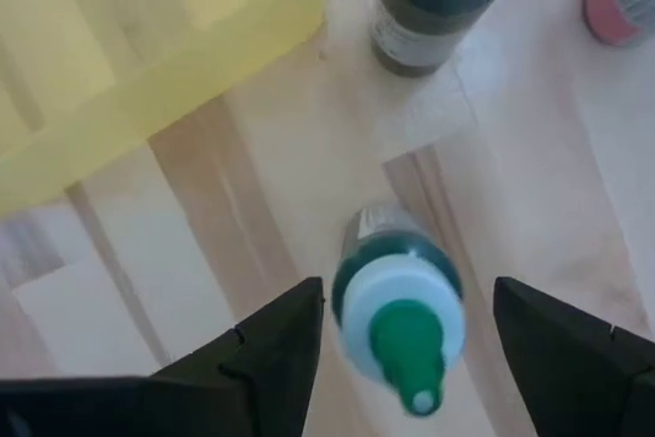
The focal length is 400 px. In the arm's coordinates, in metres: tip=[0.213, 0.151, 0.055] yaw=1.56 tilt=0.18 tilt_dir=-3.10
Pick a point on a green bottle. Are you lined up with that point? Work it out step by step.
Green bottle: pixel (398, 289)
Spot straight below the gripper: (408, 290)
Gap right in the image ≈ -0.005 m
Gap up in the image ≈ 0.010 m
Image right, in the arm's axes = (cos(yaw), sin(yaw)) = (cos(1.56), sin(1.56)) = (0.011, 1.000)
Image up, in the arm's axes = (-sin(yaw), cos(yaw)) = (-1.000, 0.011)
Move = gap right × image right + gap up × image up = -0.005 × (0.011, 1.000) + 0.010 × (-1.000, 0.011) = (-0.010, -0.005) m
Target = tip + move = (0.213, 0.151) + (-0.010, -0.005) = (0.203, 0.146) m
Distance to move = √((-0.010)² + (-0.005)²) = 0.011 m
Lined up (within 0.02 m)? 0.011 < 0.02, so yes
